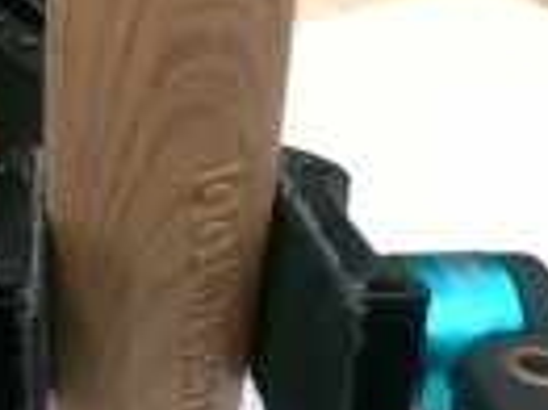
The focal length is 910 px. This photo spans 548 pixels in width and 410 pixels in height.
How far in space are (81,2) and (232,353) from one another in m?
0.04

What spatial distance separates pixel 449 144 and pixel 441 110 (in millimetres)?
32

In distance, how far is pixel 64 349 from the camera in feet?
0.31

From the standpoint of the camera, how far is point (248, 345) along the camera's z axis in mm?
102

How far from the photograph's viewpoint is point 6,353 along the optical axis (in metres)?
0.07

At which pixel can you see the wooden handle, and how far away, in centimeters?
(173,64), 7.9 centimeters

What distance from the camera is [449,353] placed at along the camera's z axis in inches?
3.23

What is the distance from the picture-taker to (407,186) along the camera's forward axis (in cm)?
43.2

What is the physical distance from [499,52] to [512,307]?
48.2cm

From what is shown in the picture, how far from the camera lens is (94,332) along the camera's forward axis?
92 mm

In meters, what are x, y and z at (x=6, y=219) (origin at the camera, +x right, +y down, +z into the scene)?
(-0.026, 0.001, 0.085)

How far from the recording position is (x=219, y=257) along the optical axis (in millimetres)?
90

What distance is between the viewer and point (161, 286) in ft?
0.29

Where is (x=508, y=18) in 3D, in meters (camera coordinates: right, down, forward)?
(0.133, -0.111, 0.586)

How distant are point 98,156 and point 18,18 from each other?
12.9 centimetres
